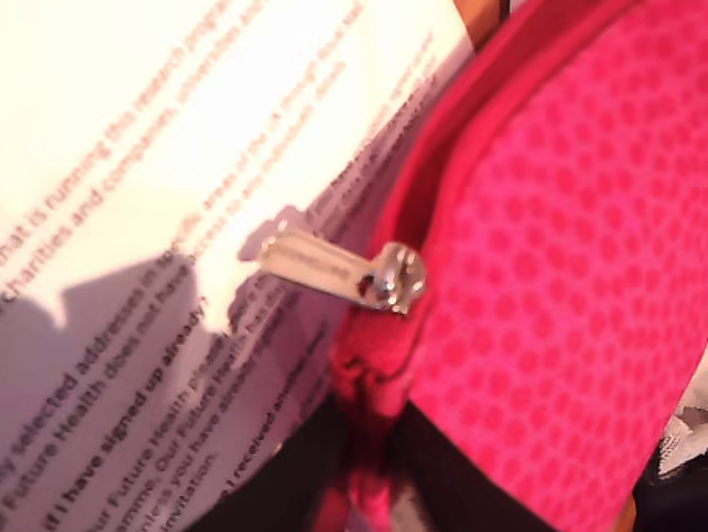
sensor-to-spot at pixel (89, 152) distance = 0.106 meters
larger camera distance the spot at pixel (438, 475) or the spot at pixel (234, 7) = The spot at pixel (234, 7)
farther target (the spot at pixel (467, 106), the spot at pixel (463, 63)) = The spot at pixel (463, 63)
